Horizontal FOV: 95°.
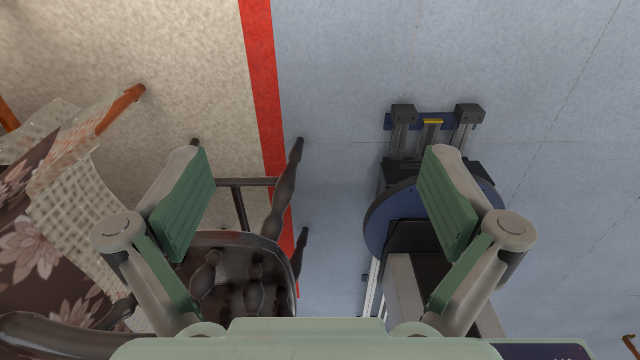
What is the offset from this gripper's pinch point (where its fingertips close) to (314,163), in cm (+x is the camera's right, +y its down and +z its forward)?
(-1.8, -5.3, 92.4)

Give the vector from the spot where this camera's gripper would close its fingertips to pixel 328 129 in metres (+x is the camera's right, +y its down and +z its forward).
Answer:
(0.030, -0.160, 0.836)

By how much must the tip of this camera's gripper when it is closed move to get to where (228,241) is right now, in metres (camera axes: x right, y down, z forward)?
(-0.197, 0.140, 0.505)

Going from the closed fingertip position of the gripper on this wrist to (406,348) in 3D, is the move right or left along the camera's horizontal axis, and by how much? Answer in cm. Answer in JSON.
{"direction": "right", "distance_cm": 1.7}

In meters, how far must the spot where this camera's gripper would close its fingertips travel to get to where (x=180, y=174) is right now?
0.057

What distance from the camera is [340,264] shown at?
4.757ft

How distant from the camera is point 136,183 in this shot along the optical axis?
111.9 centimetres

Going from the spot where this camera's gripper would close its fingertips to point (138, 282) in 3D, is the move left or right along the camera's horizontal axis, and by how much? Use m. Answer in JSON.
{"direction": "left", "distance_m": 0.050}

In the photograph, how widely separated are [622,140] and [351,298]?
1.338m

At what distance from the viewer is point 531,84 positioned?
874mm

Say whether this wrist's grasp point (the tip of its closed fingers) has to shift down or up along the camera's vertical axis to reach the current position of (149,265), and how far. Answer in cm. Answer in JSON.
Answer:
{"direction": "down", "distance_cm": 3.0}

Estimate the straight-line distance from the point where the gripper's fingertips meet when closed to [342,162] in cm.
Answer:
92.6

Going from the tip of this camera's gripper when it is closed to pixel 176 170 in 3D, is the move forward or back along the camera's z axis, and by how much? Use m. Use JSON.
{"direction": "back", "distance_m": 0.023}

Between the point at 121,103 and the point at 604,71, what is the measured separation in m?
1.351

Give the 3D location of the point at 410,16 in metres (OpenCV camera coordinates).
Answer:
(0.234, -0.423, 0.761)

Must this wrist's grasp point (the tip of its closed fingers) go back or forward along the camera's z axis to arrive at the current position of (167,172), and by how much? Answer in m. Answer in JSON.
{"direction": "back", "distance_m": 0.023}

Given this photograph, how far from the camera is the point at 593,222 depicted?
4.108 ft

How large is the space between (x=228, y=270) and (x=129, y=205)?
29.63 inches

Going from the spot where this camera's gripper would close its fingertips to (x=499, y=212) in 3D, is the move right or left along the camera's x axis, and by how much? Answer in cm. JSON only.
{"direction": "right", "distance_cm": 6.0}

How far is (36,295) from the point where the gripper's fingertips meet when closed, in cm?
61.3
